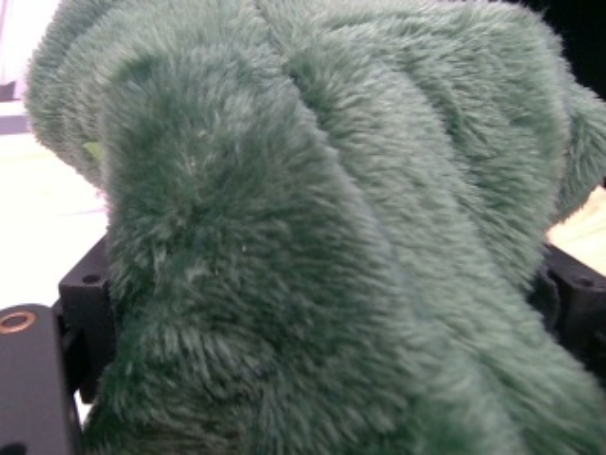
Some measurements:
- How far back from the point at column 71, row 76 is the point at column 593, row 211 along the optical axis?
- 354 mm
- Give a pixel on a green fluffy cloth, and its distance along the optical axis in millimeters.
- column 324, row 228, 63 mm
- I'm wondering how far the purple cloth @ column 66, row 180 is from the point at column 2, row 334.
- This photo doesn't show any purple cloth.
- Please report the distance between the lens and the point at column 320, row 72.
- 70 mm
